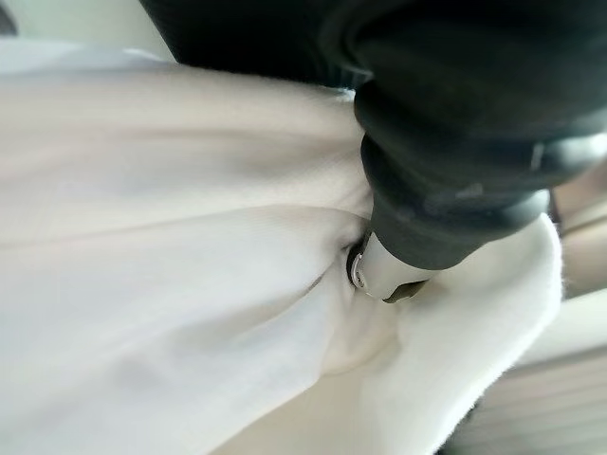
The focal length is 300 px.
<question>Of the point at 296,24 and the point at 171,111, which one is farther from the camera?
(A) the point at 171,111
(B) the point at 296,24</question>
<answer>(A) the point at 171,111</answer>
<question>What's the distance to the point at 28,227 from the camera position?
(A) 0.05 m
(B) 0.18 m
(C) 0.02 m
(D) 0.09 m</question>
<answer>(D) 0.09 m</answer>
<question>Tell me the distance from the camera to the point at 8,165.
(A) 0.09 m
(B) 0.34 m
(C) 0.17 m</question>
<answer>(A) 0.09 m</answer>
